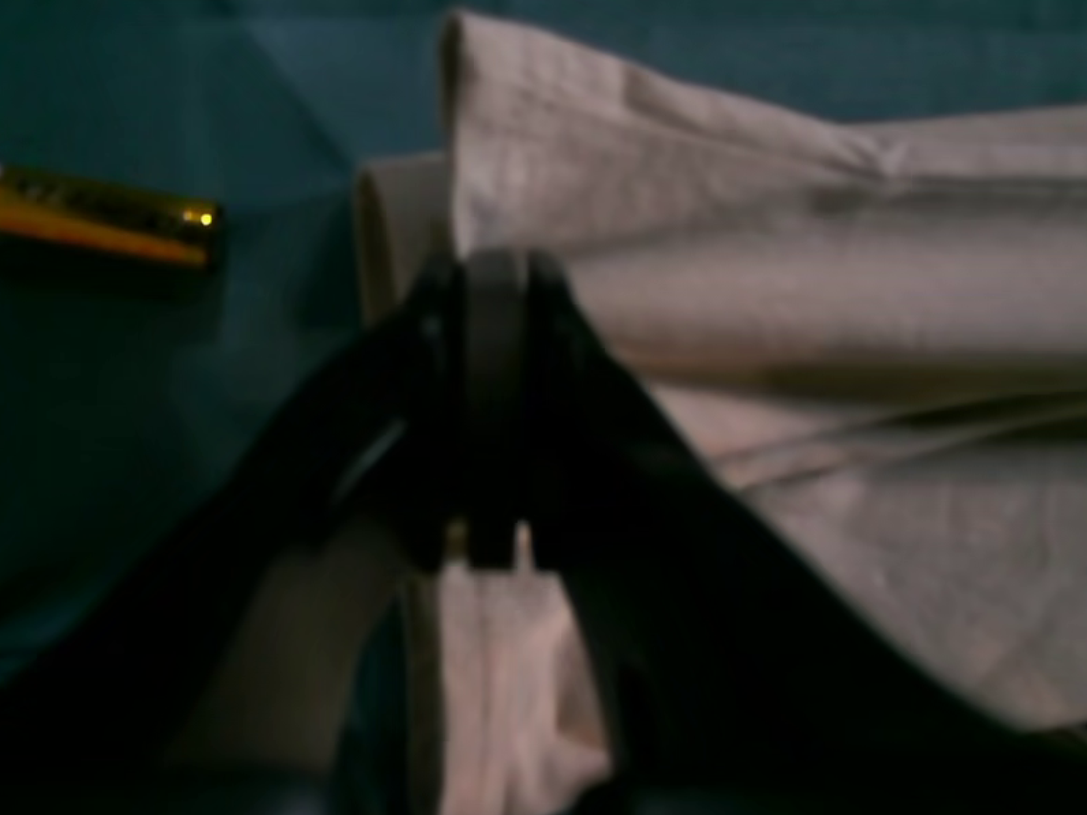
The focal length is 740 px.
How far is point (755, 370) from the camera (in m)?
0.158
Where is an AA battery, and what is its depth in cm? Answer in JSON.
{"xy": [73, 217], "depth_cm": 13.4}
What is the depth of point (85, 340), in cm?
14.8
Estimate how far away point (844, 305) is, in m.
0.153
